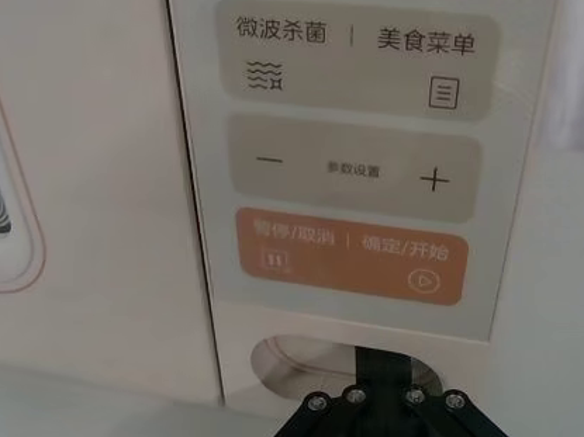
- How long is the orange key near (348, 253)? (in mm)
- 59 mm
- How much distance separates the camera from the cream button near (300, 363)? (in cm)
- 17 cm
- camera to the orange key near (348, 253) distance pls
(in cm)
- 14 cm
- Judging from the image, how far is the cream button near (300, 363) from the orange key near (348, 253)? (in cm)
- 5 cm
